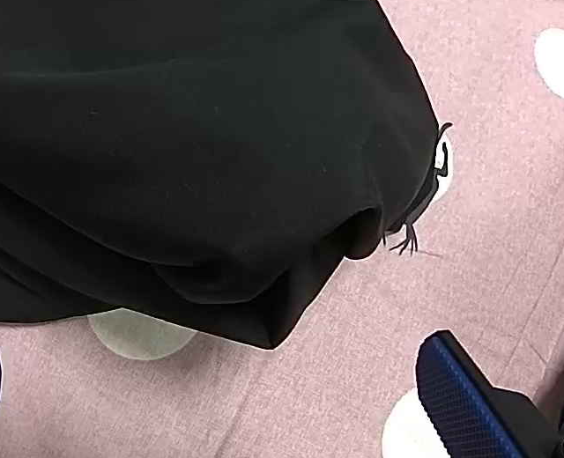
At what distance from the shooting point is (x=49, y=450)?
0.28m

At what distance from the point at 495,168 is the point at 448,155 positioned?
0.142 ft

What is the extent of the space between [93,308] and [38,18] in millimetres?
163

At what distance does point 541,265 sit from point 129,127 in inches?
12.89

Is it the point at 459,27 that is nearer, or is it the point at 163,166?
the point at 163,166

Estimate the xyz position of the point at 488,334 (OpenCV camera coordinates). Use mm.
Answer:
(148, 76, 362)

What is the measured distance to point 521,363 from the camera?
0.36 m

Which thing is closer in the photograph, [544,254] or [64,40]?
[64,40]

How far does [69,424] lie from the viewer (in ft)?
0.94

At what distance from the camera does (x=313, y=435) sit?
1.048 feet

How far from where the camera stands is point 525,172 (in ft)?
1.30

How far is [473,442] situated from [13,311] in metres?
0.27

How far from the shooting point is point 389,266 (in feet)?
1.15

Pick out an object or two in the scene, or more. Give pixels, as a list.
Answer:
- black garment (120,36)

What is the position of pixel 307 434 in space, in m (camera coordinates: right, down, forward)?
(0.019, 0.127, 0.319)

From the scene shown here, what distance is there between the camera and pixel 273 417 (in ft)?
1.04

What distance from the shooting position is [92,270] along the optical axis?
248mm
